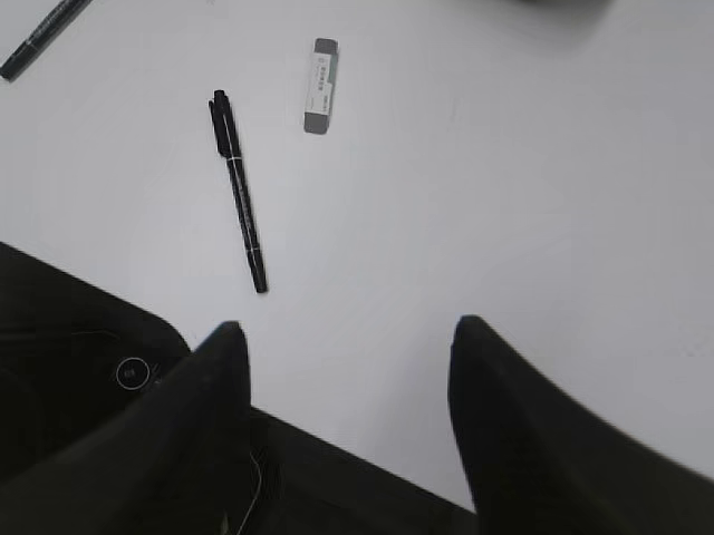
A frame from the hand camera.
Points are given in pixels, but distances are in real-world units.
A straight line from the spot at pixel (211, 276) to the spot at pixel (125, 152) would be 10.0 cm long.
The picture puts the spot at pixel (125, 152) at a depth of 35.8 cm.
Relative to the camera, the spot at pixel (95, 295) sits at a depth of 34.1 cm.
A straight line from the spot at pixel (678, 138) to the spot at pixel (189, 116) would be 34.3 cm long.
